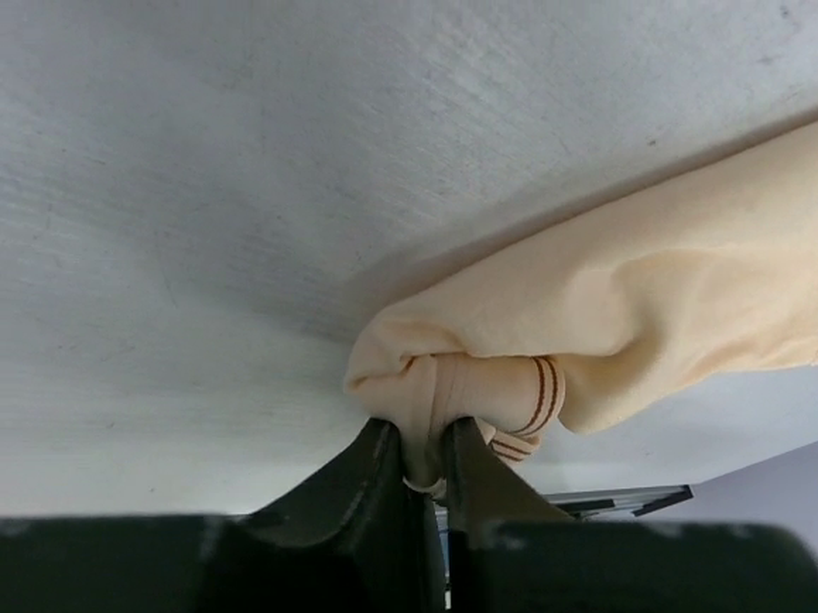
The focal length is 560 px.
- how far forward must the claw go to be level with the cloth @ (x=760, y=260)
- About 0.6 in along the axis.
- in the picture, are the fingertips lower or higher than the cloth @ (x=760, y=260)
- The fingertips are lower in the picture.
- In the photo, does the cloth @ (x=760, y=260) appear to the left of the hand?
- No.
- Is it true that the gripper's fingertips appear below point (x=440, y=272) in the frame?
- Yes.
